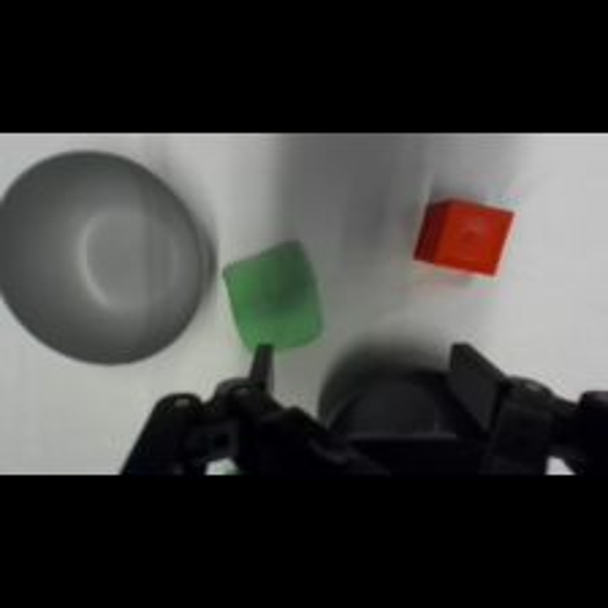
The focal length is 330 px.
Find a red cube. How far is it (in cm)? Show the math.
Position in the image: (465, 234)
Opposite edges: (455, 267), (471, 204)
Span in the image = √((471 − 455)² + (267 − 204)²) = 65 px
Physical span ≈ 5.3 cm
Depth = focal length × physical span / span in the image = 330 × 5.3 / 65 = 26.9 cm
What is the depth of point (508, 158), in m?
0.315
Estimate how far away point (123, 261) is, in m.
0.326
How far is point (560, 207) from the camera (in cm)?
32.5
